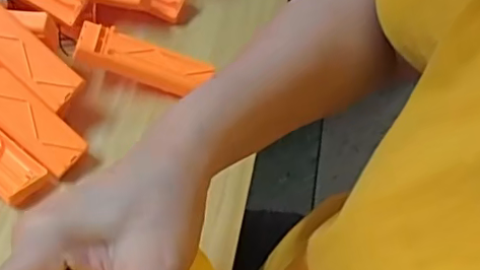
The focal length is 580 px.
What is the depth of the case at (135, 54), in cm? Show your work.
Edges: (77, 39), (203, 83)
True span ≈ 10.3 cm
Span in pixels = √((203 - 77)² + (83 - 39)²) = 133 px
Depth = focal length · true span / span in pixels = 580 · 10.3 / 133 = 44.9 cm
